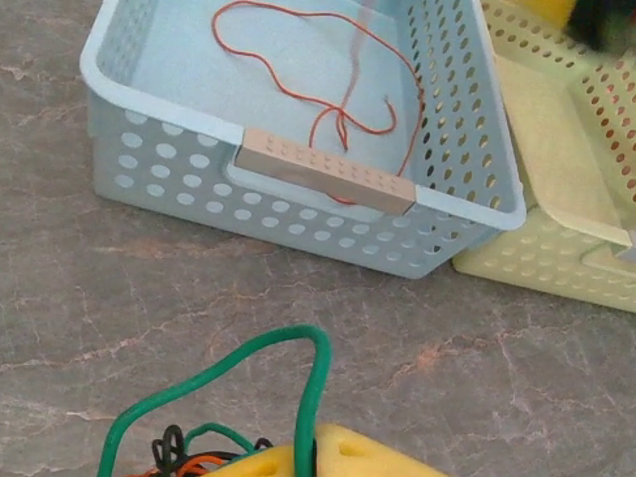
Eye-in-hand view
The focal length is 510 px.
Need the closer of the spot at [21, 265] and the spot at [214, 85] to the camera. spot at [21, 265]
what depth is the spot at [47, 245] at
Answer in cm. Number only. 23.3
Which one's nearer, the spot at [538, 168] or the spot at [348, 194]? spot at [348, 194]
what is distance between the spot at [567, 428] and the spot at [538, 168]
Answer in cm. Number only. 21.9
